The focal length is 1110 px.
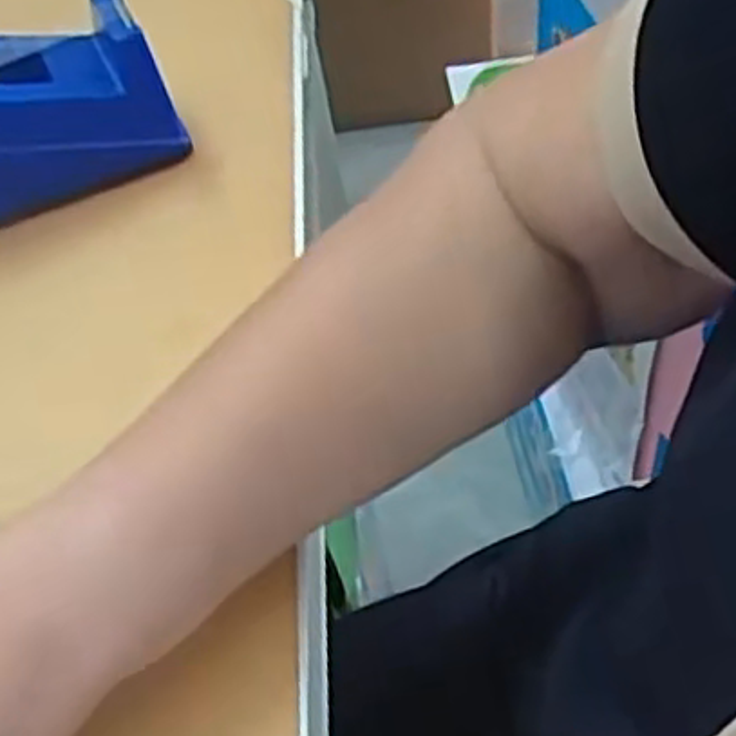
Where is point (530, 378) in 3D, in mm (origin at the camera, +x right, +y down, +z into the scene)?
(57, 4, 384)

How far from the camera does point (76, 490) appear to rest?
349mm

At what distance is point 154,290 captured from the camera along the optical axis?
1.682 ft

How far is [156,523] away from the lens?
0.34 meters

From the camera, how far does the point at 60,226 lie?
531 millimetres

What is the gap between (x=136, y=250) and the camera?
52.0cm

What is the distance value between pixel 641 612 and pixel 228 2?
43.8 centimetres

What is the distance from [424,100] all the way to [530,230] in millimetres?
1221

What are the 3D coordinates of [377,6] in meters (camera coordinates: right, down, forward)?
(0.013, -0.434, 1.395)

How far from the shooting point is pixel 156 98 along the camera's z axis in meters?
0.52

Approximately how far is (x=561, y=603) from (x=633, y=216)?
6.81 inches

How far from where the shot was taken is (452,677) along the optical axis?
19.26 inches

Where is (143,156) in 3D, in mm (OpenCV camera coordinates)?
(-104, -97, 537)

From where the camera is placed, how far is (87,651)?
1.095 feet

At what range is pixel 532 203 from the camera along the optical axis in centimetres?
36.0

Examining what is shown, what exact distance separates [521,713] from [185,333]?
224 millimetres

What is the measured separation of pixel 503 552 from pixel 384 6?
0.98m
